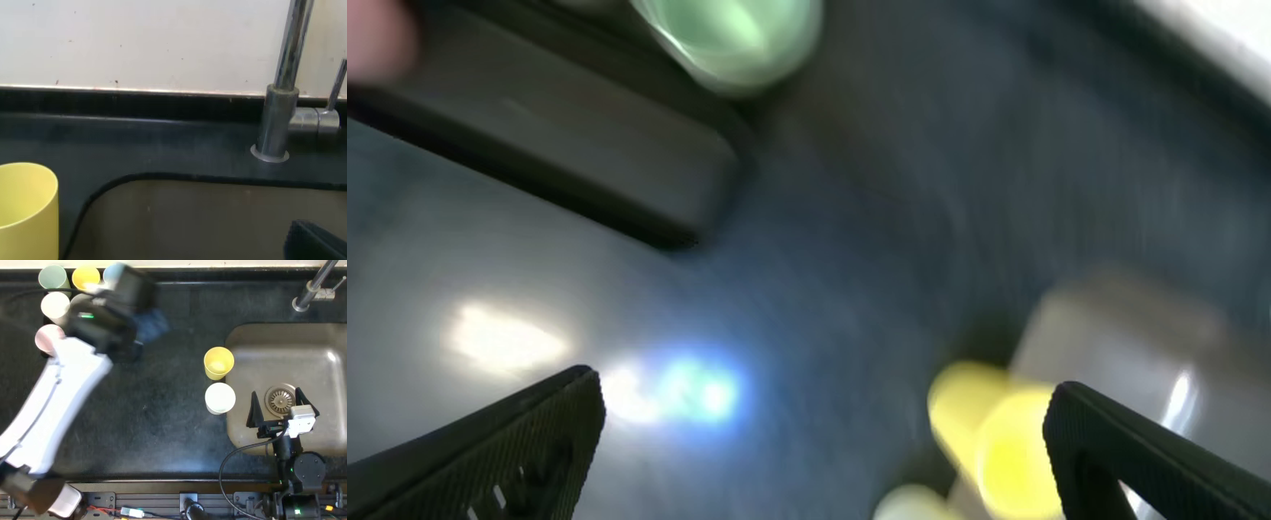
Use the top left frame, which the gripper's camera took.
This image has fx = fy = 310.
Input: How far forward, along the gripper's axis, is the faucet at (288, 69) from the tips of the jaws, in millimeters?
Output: 277 mm
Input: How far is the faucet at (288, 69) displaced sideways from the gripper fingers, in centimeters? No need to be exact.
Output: 17 cm to the right
